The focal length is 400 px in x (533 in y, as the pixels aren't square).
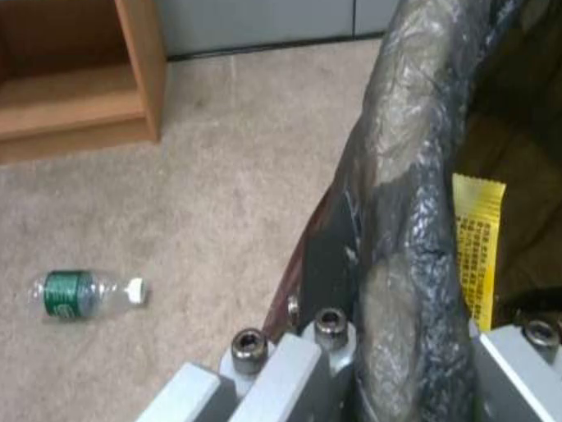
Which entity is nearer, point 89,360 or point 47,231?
point 89,360

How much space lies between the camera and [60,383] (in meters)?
0.608

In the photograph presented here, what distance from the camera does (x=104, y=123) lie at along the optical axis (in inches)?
36.20

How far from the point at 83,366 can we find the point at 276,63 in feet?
2.499

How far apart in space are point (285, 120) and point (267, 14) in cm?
30.0

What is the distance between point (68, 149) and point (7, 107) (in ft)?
0.501

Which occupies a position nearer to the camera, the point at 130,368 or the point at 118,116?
the point at 130,368

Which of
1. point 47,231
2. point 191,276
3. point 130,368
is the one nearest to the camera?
point 130,368

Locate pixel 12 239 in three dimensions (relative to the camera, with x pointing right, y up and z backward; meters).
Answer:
(-0.508, -0.041, -0.799)

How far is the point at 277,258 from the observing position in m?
0.711

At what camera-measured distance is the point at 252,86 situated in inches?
42.18

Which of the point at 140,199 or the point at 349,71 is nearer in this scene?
the point at 140,199

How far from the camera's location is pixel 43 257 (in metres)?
0.764

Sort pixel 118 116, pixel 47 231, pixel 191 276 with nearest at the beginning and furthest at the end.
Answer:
1. pixel 191 276
2. pixel 47 231
3. pixel 118 116

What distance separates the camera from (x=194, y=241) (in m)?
0.755

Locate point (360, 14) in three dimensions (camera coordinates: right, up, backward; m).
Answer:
(0.230, 0.422, -1.146)

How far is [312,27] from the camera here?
115.9cm

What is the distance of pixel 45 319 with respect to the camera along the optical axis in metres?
0.681

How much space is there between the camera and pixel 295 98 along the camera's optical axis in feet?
3.351

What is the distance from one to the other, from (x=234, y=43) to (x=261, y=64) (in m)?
0.102

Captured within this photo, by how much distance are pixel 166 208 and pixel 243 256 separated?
19.5cm

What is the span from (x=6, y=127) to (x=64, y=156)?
118 mm

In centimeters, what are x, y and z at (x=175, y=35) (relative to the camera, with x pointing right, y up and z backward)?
(-28.8, 36.4, -114.6)
